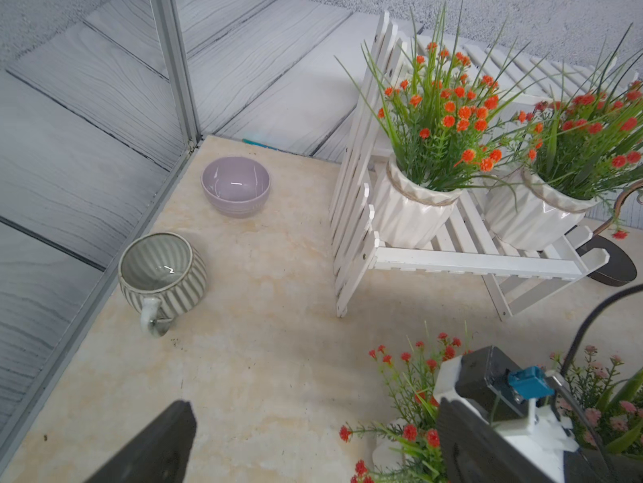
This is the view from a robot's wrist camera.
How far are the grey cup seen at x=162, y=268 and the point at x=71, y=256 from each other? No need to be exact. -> 120 millimeters
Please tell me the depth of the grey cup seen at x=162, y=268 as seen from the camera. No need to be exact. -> 375 millimeters
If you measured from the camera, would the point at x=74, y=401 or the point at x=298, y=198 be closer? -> the point at x=74, y=401
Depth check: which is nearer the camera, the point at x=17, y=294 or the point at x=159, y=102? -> the point at x=17, y=294
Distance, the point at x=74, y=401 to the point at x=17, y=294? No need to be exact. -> 133 millimeters
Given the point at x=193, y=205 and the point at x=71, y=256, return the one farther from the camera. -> the point at x=193, y=205
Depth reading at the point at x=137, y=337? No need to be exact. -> 333 millimeters
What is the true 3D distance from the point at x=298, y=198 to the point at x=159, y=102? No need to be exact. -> 308 millimeters
